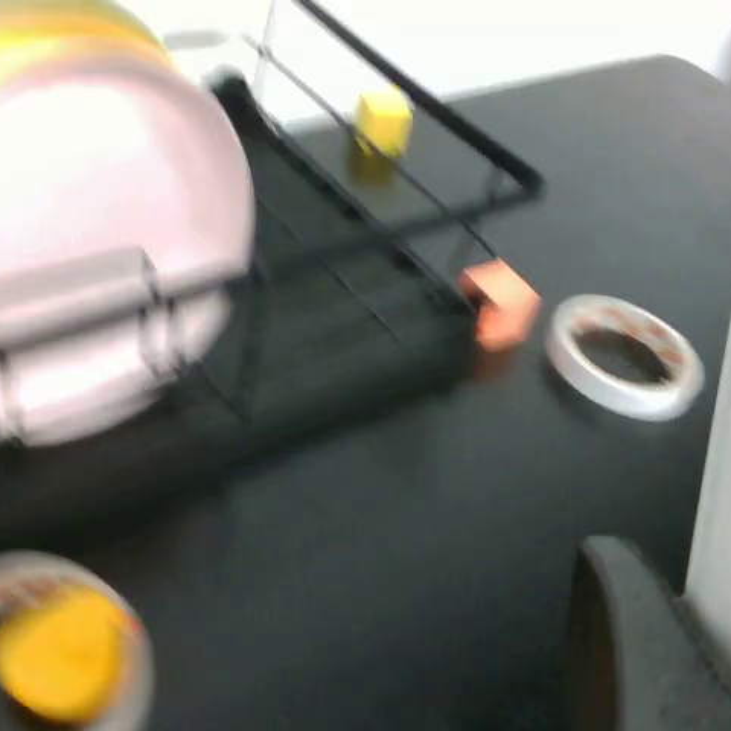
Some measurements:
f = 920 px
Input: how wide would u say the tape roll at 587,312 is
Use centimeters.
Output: The tape roll at 587,312: about 11 cm.
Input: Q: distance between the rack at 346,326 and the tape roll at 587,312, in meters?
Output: That's roughly 0.18 m.
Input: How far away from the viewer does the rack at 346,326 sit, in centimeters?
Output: It's 62 cm away.
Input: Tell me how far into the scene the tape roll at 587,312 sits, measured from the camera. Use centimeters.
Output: Depth: 67 cm.
